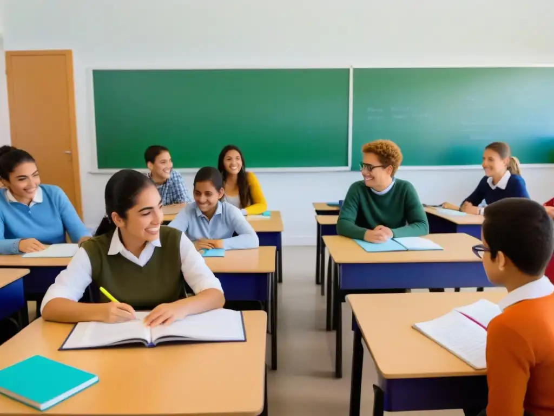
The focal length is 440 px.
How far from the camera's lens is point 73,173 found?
5.10m

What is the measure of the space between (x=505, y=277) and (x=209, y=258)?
1366 mm

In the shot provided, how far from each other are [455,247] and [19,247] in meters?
2.24

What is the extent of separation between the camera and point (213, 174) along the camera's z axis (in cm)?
242

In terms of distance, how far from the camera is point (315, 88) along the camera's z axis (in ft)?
16.2

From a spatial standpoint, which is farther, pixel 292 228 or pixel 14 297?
pixel 292 228

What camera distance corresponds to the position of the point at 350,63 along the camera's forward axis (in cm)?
493

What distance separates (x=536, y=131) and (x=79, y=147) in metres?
5.25

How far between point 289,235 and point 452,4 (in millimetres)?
3151

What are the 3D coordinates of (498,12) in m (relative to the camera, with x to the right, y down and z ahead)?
(2.44, -2.15, 4.87)

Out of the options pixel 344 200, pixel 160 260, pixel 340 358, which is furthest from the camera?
pixel 344 200

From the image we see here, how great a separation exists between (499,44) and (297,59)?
2.26 metres

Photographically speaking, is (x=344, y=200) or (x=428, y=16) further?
(x=428, y=16)

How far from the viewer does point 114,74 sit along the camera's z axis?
16.1 ft

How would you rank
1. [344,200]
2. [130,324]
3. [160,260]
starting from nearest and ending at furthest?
[130,324] < [160,260] < [344,200]

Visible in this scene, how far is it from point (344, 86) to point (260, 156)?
1.23 meters

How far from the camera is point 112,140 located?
504cm

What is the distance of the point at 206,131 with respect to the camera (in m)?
5.04

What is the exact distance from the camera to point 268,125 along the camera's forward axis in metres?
5.04

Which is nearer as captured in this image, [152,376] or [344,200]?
[152,376]

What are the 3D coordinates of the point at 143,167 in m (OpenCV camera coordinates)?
(-1.54, -0.47, 5.11)

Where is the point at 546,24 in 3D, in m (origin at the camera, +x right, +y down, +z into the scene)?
(2.99, -2.03, 4.90)

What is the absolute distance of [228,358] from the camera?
1.15m
